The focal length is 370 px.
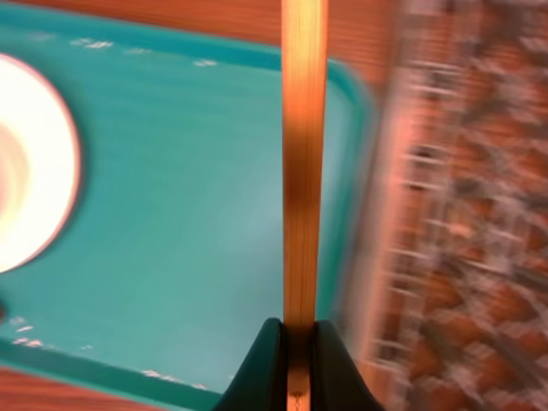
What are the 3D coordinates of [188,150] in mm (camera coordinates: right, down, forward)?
(-70, -46, 312)

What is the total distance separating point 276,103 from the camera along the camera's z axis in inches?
11.77

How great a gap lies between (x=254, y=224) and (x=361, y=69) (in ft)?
0.49

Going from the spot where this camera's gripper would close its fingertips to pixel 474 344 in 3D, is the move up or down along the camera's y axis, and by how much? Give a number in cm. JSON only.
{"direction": "down", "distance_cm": 7.2}

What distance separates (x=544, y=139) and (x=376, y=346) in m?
0.20

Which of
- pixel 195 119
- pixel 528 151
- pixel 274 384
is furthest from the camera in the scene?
pixel 195 119

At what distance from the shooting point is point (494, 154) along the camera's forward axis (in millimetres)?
265

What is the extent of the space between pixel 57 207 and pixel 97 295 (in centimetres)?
8.3

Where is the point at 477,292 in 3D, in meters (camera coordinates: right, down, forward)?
(0.155, 0.067, 0.272)

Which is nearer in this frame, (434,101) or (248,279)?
(434,101)

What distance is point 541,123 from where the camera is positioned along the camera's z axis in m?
0.26

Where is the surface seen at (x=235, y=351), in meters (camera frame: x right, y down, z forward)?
(-0.031, 0.120, 0.309)

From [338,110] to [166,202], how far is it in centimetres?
16.1

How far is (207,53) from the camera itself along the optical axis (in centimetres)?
30.5

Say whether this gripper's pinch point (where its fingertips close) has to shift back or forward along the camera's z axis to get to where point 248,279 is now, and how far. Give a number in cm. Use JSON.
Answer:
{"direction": "forward", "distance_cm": 21.1}

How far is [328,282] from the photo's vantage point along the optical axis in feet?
0.95

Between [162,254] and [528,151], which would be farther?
[162,254]

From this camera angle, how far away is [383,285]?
28.3cm

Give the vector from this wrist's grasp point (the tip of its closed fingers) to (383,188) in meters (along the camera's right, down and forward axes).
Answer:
(0.079, -0.047, 0.187)

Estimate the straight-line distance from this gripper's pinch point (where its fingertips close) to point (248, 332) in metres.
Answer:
0.23

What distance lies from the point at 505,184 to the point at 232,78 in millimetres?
227

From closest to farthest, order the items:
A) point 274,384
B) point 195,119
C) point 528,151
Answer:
point 274,384
point 528,151
point 195,119

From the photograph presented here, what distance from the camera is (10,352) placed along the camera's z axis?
334 mm

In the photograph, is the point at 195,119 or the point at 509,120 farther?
the point at 195,119

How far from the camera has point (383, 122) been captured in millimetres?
280

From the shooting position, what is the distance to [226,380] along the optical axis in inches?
12.23

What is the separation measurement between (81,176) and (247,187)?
0.14 metres
